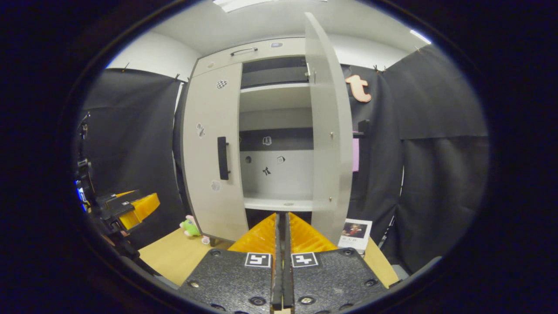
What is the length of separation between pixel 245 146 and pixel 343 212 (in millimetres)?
655

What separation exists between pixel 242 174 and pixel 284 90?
1.745 ft

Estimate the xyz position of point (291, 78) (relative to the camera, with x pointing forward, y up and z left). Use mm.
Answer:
(558, 442, -56)

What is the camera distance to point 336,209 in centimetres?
14.6

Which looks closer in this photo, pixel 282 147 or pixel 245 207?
pixel 245 207

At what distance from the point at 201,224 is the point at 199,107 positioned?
57.2cm

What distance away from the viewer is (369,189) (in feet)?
2.79

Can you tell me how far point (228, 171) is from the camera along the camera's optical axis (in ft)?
1.38

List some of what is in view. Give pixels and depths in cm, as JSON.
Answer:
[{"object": "photo card", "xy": [355, 233], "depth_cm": 51.6}, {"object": "dark vertical handle", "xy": [223, 157], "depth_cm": 39.4}]

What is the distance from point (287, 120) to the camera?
67.0 cm

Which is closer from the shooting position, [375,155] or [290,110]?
[290,110]

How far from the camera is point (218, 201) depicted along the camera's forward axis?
0.46 m

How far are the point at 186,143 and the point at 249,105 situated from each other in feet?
1.06

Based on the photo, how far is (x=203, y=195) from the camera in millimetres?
470

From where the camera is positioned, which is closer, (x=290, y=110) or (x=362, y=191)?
(x=290, y=110)

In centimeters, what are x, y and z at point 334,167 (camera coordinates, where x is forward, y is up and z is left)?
(16.5, -1.0, -6.8)

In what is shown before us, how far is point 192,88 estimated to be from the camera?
42.0cm

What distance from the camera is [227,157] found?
16.83 inches
